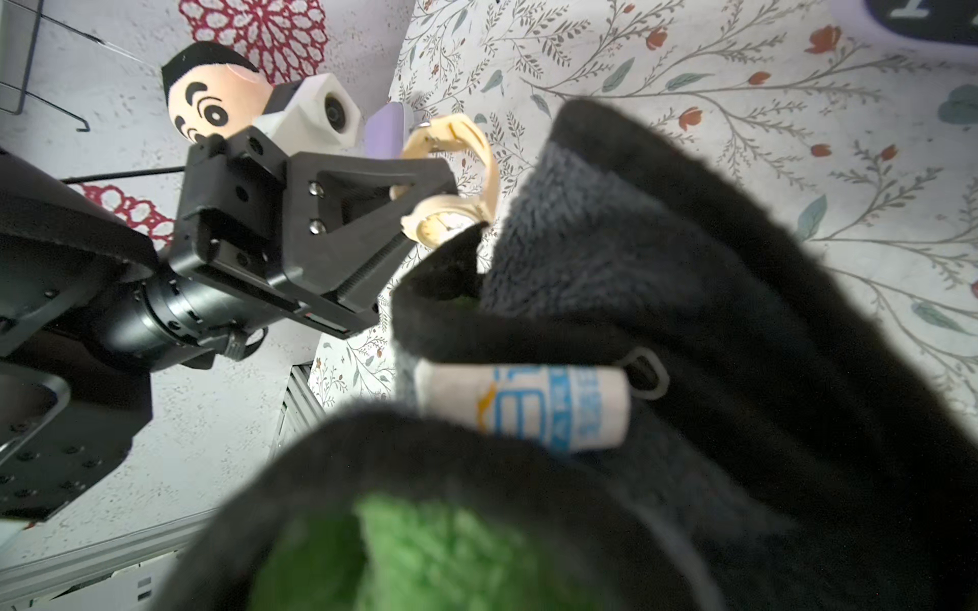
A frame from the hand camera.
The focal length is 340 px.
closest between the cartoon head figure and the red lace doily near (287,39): the cartoon head figure
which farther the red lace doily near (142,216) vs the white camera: the red lace doily
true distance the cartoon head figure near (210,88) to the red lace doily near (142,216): 0.208 m
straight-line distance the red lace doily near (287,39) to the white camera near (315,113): 0.413 m
